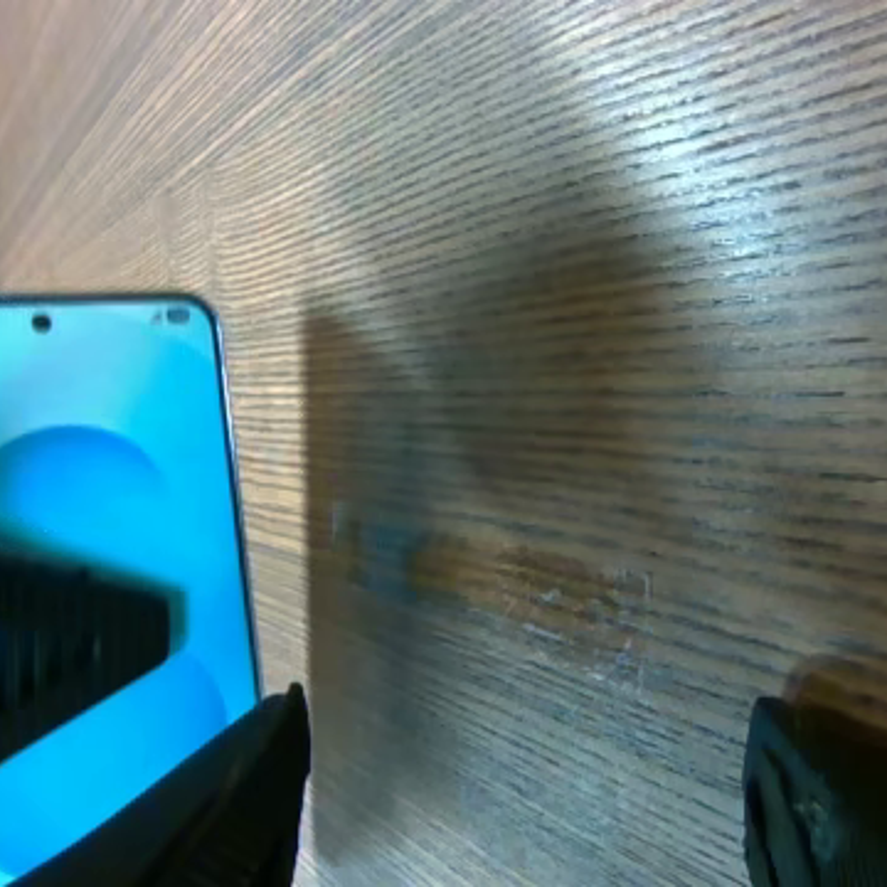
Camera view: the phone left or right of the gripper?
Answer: Hmm, left.
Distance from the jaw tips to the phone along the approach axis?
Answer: Estimated 5.8cm.
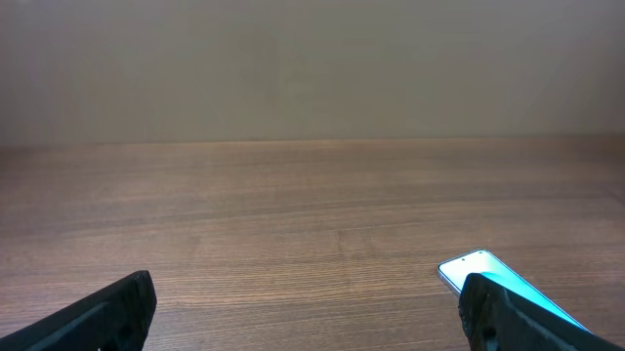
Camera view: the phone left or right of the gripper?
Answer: Hmm, right.
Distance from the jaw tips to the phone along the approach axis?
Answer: Estimated 18.8cm.
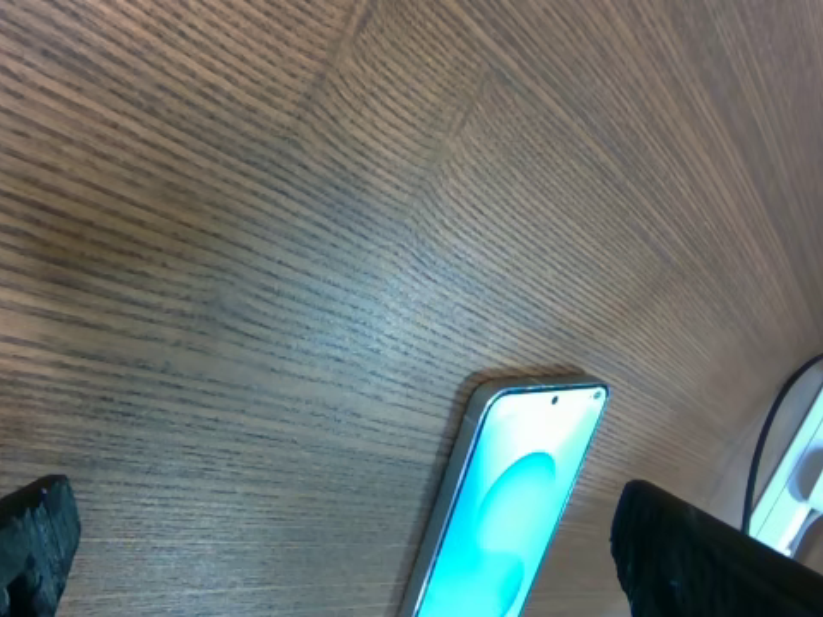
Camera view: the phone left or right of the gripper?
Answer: Hmm, right.
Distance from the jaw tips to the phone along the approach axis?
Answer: Estimated 7.9cm.
